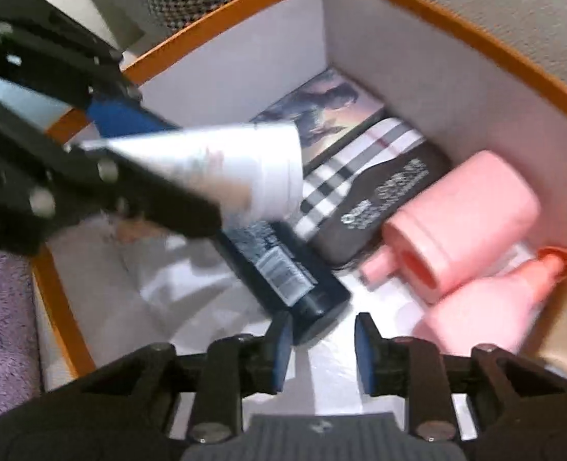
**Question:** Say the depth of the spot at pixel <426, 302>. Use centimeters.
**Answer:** 21.4 centimeters

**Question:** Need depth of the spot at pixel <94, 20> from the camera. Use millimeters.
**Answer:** 423 millimeters

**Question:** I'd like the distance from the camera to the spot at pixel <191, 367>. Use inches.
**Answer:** 3.4 inches

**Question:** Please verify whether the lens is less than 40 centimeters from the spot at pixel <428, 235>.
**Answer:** Yes

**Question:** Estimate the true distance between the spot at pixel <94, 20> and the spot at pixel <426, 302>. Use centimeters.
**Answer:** 52.4 centimeters

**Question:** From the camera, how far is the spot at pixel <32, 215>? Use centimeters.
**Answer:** 8.3 centimeters

